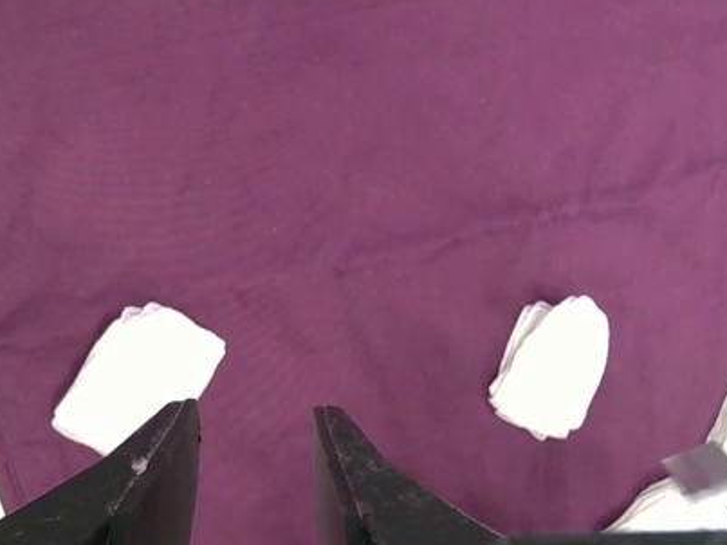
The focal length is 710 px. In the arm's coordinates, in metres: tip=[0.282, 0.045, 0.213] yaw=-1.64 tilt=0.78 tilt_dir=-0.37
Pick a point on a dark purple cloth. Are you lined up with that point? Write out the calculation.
Dark purple cloth: pixel (341, 129)
Spot straight below the gripper: (154, 316)
Gap right in the picture ~ 0.095 m
Gap up in the picture ~ 0.089 m
Picture right, in the arm's axes = (cos(yaw), sin(yaw)) = (cos(-1.64), sin(-1.64)) = (-0.069, -0.998)
Picture up, in the arm's axes = (-sin(yaw), cos(yaw)) = (0.998, -0.069)
Move = gap right * picture right + gap up * picture up = 0.095 * (-0.069, -0.998) + 0.089 * (0.998, -0.069) = (0.082, -0.101) m
Goal = tip + move = (0.282, 0.045) + (0.082, -0.101) = (0.364, -0.056) m
Length of the move = sqrt(0.082**2 + (-0.101)**2) = 0.130 m
Lined up (within 0.02 m)? 0.130 >= 0.02, so no
